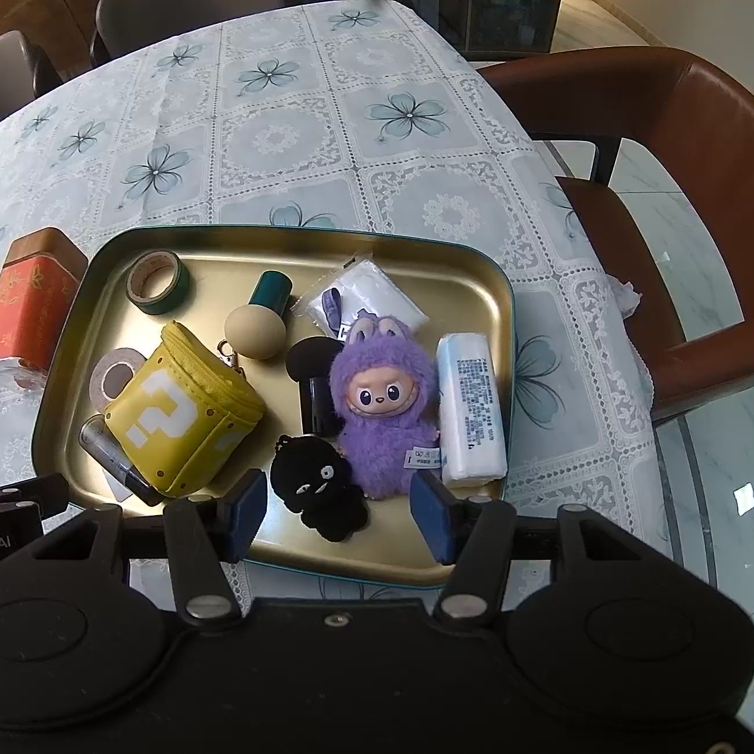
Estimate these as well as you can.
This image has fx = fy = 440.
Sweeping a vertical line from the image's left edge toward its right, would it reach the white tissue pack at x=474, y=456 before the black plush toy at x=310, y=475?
no
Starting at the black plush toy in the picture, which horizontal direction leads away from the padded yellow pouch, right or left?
right
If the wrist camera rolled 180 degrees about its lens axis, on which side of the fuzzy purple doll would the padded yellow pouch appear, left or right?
right
